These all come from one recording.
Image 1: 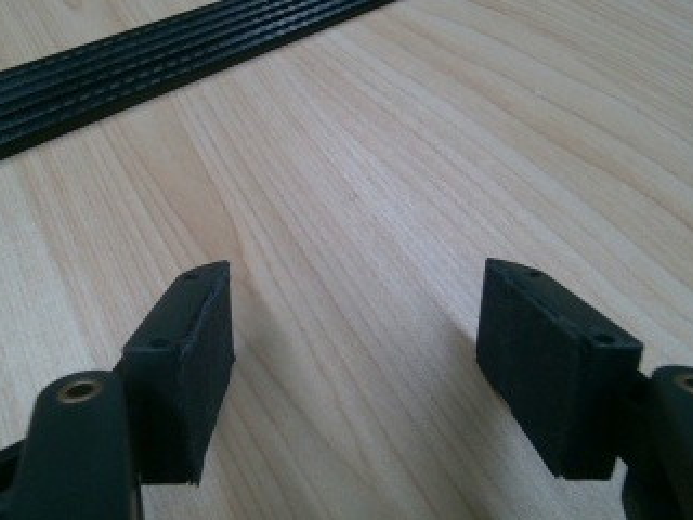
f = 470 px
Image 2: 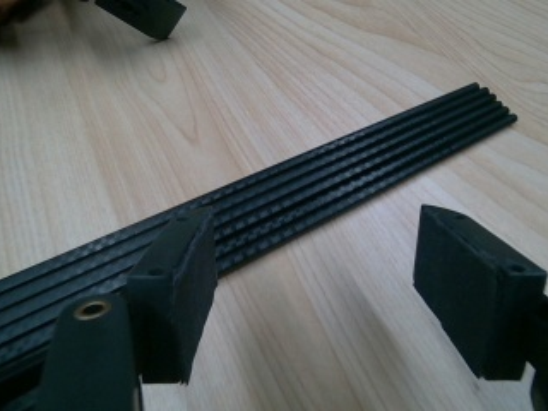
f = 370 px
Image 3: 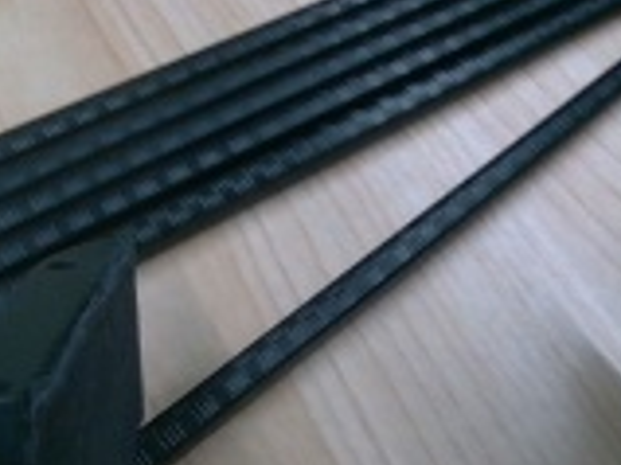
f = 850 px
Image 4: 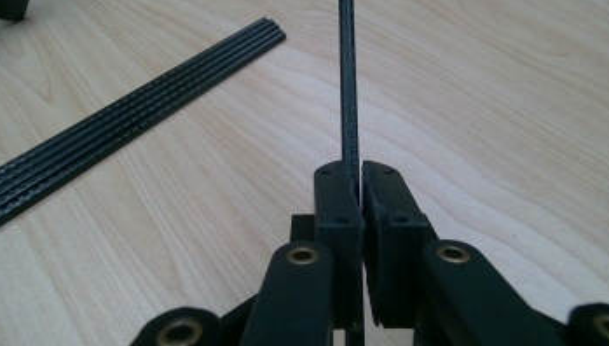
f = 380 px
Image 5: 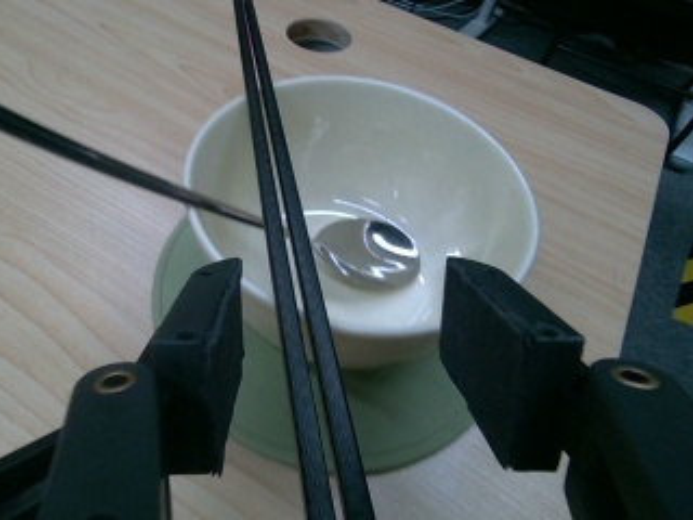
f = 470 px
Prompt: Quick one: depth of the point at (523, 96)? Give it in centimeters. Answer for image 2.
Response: Its depth is about 16.9 cm.

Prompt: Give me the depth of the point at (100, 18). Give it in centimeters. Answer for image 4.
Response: It's about 25.2 cm away.

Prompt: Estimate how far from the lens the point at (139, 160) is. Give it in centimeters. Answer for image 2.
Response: It's about 16.3 cm away.

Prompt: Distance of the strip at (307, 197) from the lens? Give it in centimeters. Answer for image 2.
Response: I'd say 14.2 cm.

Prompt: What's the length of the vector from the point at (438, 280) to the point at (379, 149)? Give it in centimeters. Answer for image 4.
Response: About 12.6 cm.

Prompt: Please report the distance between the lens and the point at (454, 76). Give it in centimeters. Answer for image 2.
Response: The depth is 18.0 cm.

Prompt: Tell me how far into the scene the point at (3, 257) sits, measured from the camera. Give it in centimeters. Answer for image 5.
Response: The camera is 19.6 cm from the point at (3, 257).

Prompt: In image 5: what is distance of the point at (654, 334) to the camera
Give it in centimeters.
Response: 110.4 cm, roughly.

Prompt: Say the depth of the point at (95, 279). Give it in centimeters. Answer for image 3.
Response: It's roughly 8.2 cm from the lens.

